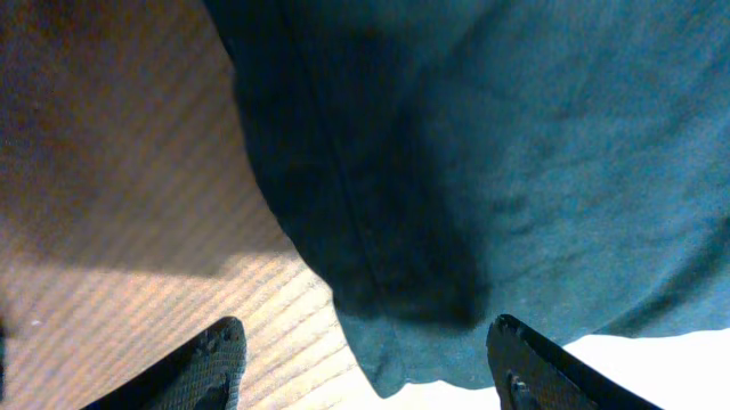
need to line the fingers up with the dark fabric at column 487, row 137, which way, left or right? right
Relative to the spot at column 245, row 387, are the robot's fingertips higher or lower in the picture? Higher.
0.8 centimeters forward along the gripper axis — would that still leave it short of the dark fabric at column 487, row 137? Yes.
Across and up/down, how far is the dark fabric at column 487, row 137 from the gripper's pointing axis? Right by 3.0 centimeters / up by 4.7 centimeters.
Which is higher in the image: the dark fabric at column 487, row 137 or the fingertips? The dark fabric at column 487, row 137.
